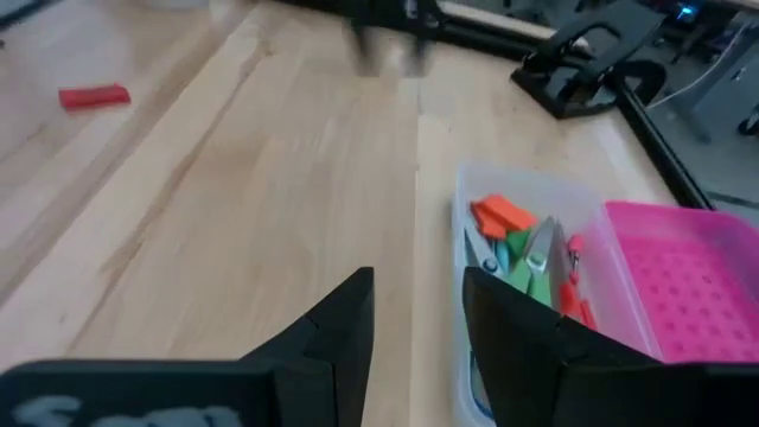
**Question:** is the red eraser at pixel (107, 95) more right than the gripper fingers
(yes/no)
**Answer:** no

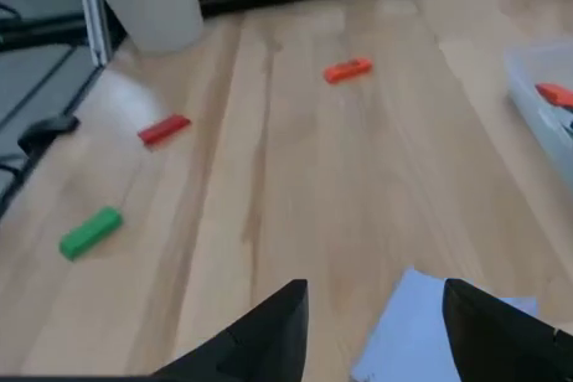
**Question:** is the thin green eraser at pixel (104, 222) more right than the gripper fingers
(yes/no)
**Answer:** no

